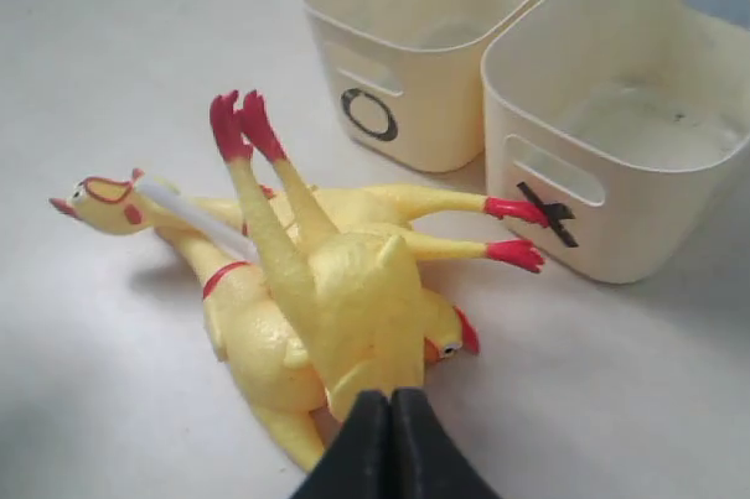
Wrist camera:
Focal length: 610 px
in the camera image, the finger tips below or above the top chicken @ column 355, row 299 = Below.
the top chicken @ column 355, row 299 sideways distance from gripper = 0.016 m to the left.
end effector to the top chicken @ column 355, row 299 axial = 0.210 m.
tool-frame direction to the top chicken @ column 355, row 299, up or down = Down.
